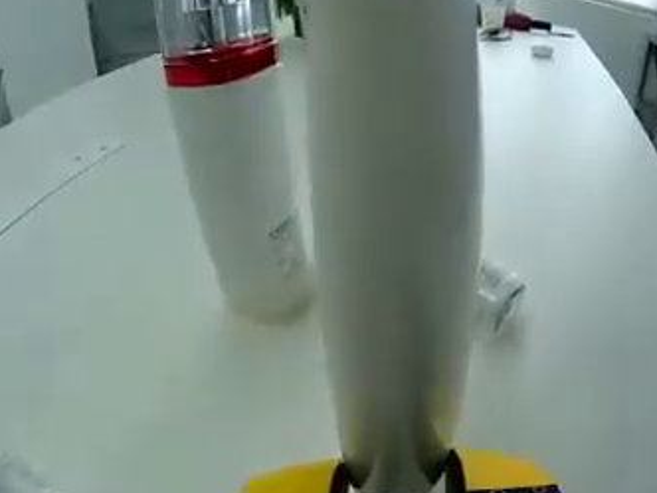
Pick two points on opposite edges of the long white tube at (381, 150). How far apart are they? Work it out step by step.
Real span ≈ 2.5 cm
Edge pixels: (309, 152), (481, 148)
Apparent span = √((481 − 309)² + (152 − 148)²) = 172 px
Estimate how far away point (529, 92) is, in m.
0.526
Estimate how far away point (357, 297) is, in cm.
6.7
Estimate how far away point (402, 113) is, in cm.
5.2
